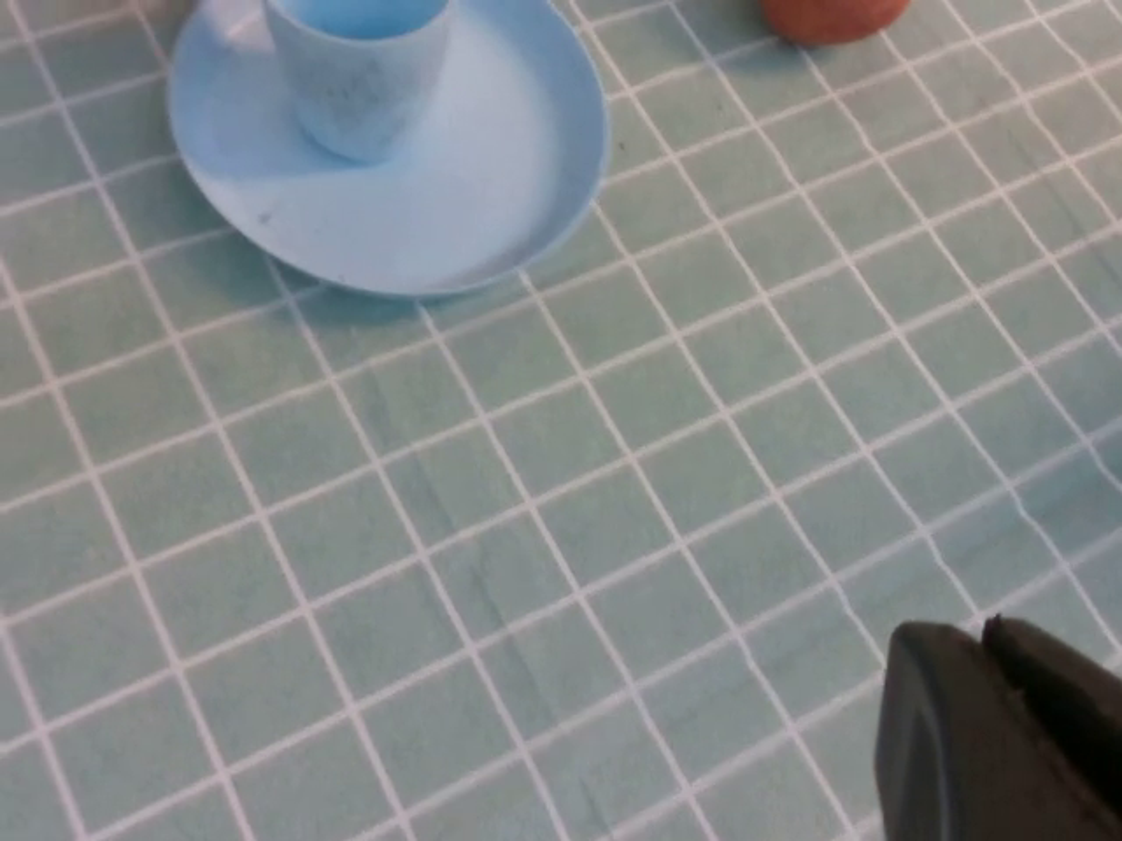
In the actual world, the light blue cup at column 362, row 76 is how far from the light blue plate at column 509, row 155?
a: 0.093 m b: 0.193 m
a
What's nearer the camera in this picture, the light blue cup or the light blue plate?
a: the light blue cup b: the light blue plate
a
